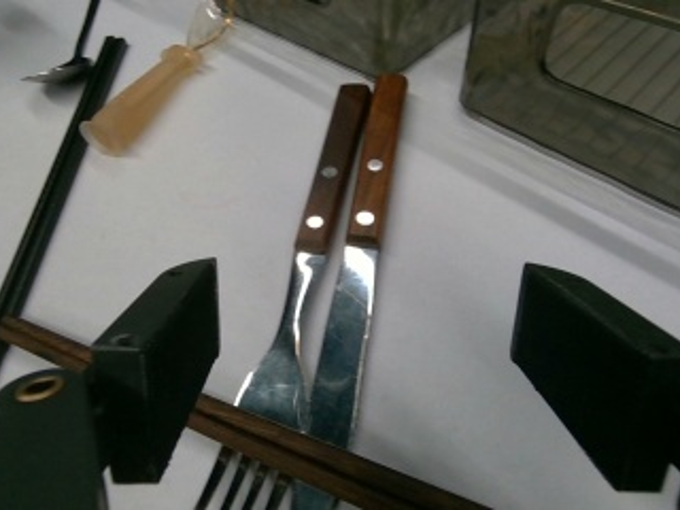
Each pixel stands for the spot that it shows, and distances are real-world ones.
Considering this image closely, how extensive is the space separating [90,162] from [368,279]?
0.510ft

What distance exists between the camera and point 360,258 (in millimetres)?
170

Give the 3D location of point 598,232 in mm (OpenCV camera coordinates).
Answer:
(95, -8, 174)

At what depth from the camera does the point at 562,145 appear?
191 mm

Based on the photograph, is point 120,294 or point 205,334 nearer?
point 205,334

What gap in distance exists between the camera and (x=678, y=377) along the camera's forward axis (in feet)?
0.222

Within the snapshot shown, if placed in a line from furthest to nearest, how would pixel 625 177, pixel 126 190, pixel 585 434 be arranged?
pixel 126 190, pixel 625 177, pixel 585 434

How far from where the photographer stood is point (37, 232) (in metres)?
0.194

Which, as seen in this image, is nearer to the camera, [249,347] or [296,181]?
[249,347]

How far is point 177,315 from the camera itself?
75mm

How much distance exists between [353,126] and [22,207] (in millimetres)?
158

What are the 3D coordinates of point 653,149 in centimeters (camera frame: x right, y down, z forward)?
(11.1, -3.7, 16.7)

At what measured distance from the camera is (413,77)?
0.238 meters

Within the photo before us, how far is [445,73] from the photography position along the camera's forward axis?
237 millimetres

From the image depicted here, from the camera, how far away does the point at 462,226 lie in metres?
0.181

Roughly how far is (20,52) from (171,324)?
1.066 feet

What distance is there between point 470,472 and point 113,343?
0.352 ft
